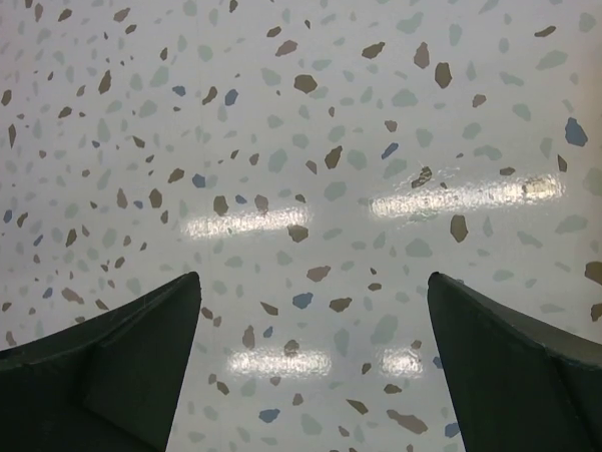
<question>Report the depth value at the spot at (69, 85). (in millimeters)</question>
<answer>428 millimetres</answer>
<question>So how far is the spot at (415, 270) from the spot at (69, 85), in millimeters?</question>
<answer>402 millimetres</answer>
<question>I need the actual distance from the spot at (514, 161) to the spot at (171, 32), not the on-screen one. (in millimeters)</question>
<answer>332 millimetres</answer>
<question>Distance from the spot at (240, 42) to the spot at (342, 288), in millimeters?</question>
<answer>239 millimetres</answer>
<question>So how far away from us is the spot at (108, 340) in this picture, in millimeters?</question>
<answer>86 millimetres</answer>
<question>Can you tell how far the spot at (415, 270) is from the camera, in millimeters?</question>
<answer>299 millimetres</answer>
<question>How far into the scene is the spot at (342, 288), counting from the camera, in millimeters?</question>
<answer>317 millimetres</answer>
